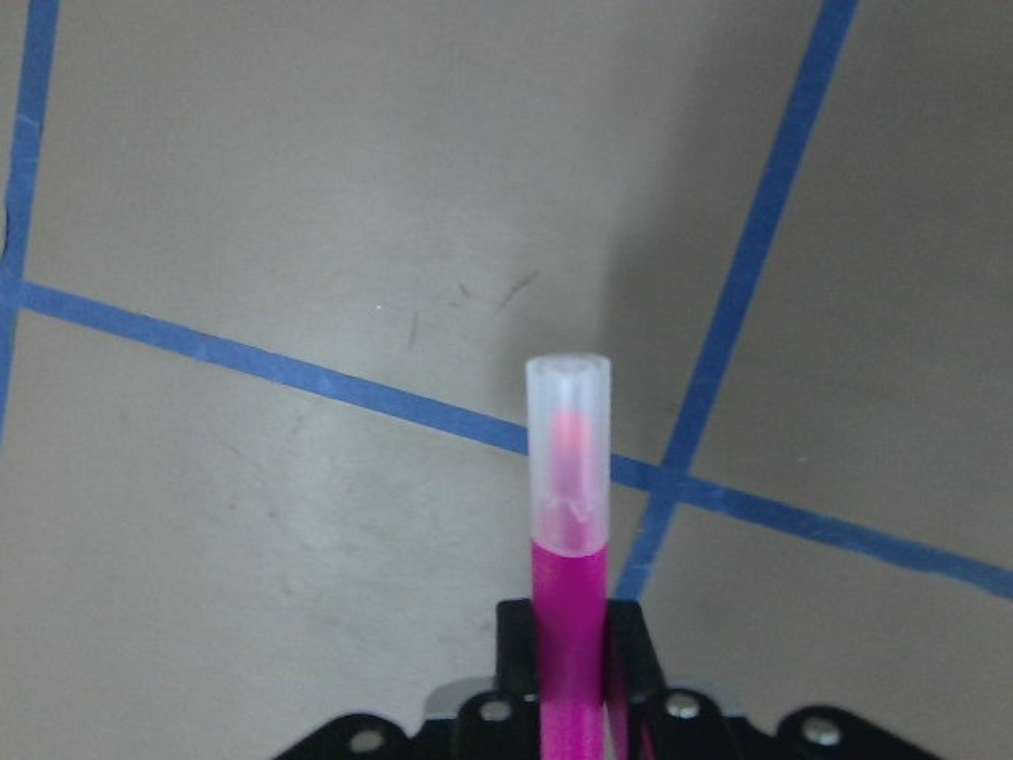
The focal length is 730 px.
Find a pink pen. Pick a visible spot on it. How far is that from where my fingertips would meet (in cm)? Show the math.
Where the fingertips would meet: pixel (567, 646), depth ~ 16.0 cm
Pink pen: pixel (567, 383), depth ~ 14.2 cm
Ahead = object depth - fingertip depth = 14.2 - 16.0 = -1.8 cm
Right of the fingertips ~ -0.2 cm
Down from the fingertips ~ -5.7 cm
Total distance = sqrt(ahead**2 + right**2 + down**2) = sqrt((-1.8)**2 + (-0.2)**2 + (-5.7)**2) = 6.0 cm
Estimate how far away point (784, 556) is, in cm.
26.2
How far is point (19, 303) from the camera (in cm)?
25.9
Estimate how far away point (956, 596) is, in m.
0.262
